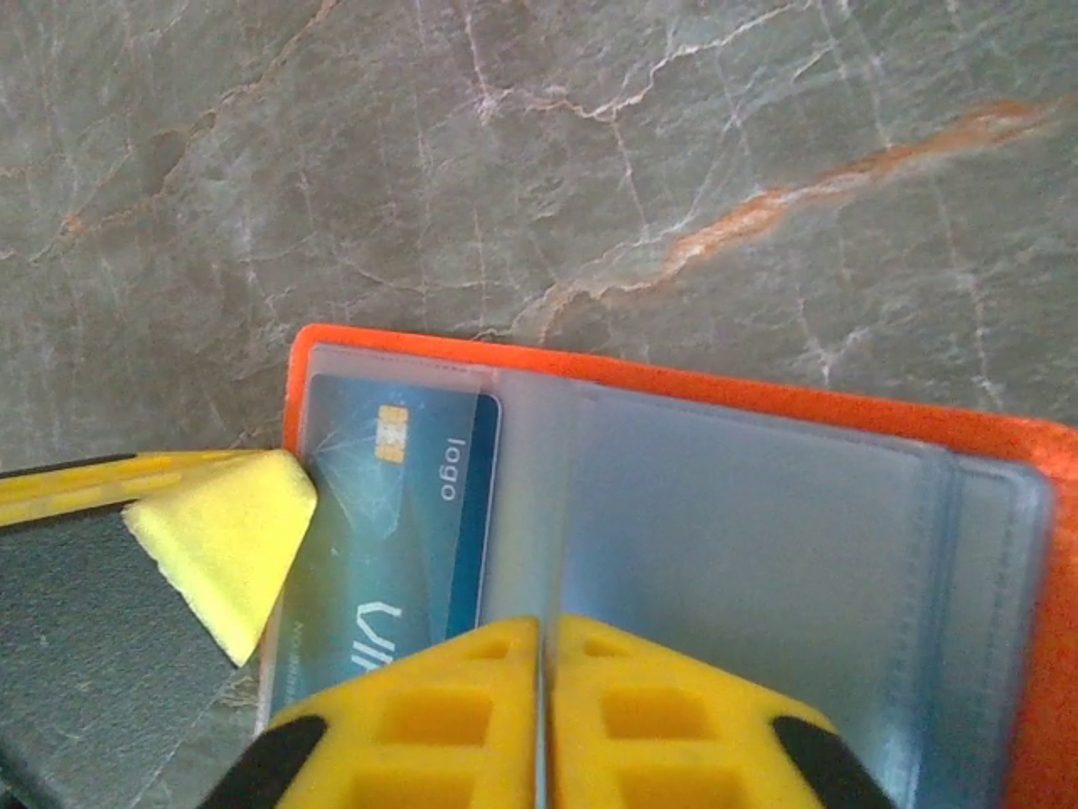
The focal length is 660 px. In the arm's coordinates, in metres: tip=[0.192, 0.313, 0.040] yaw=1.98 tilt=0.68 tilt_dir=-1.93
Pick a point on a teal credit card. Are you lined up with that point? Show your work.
Teal credit card: pixel (398, 455)
Spot straight below the gripper: (611, 606)
Gap right in the image: about -0.045 m
Gap up in the image: about 0.024 m
Image right, in the arm's axes = (cos(yaw), sin(yaw)) = (cos(1.98), sin(1.98)) = (-0.398, 0.917)
Image up, in the arm's axes = (-sin(yaw), cos(yaw)) = (-0.917, -0.398)
Move = gap right * image right + gap up * image up = -0.045 * (-0.398, 0.917) + 0.024 * (-0.917, -0.398) = (-0.004, -0.051) m
Goal = tip + move = (0.192, 0.313) + (-0.004, -0.051) = (0.188, 0.262) m
Length of the move = sqrt((-0.004)^2 + (-0.051)^2) = 0.051 m
Lined up (within 0.02 m)? 0.051 >= 0.02, so no
